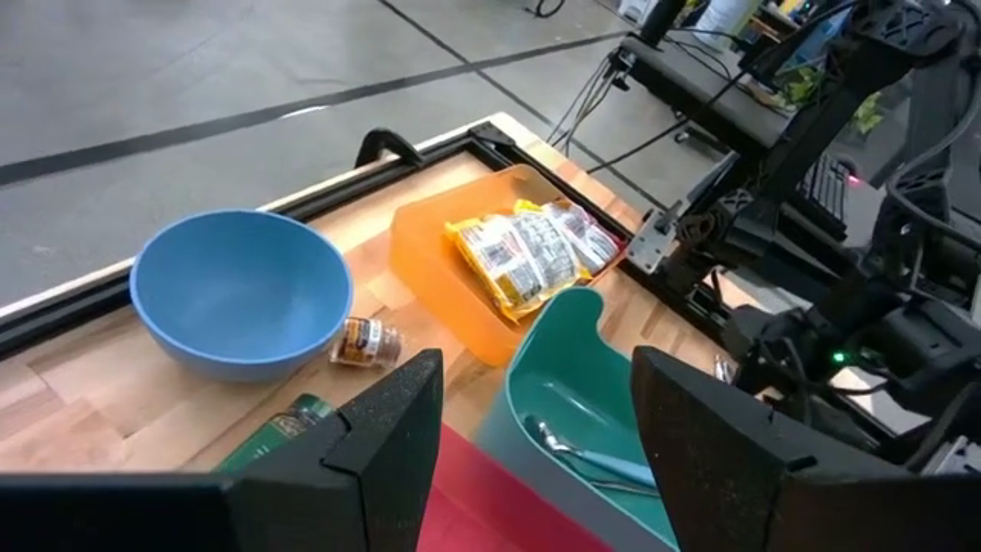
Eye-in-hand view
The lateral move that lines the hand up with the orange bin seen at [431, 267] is 7.4 centimeters to the left.
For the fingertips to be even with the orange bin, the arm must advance 37.0 centimeters.
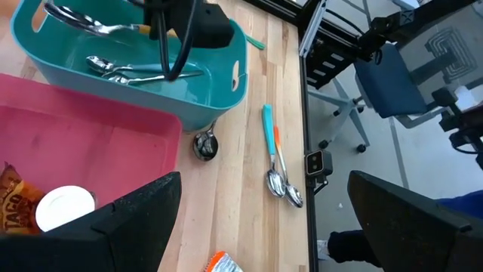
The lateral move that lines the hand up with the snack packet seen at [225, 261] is 3.7 centimeters to the left.
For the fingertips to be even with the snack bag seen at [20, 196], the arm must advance 10.1 centimeters.
